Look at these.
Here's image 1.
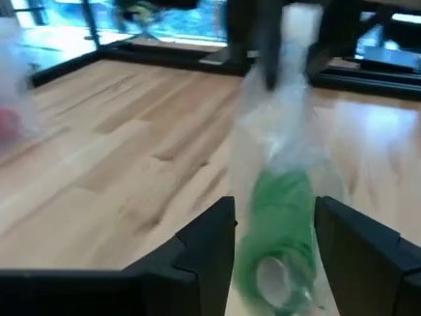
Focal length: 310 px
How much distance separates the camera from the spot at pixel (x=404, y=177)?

About 35.4cm.

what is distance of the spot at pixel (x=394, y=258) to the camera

About 5.9cm.

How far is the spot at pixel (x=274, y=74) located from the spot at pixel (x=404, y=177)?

About 29.8cm.

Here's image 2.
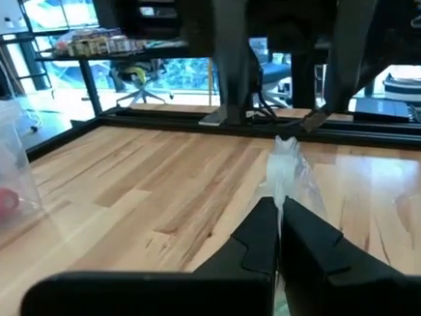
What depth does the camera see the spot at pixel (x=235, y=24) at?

About 13.4cm.

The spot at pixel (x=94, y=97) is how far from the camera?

About 310.4cm.

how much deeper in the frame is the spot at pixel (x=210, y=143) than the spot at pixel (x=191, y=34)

About 48.4cm.

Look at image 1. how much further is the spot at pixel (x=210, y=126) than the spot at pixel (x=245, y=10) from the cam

About 30.9cm.

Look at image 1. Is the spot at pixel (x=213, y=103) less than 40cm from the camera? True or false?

False.

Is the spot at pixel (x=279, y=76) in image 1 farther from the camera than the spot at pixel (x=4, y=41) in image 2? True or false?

False.

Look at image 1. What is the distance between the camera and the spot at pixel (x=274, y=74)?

About 14.3cm.

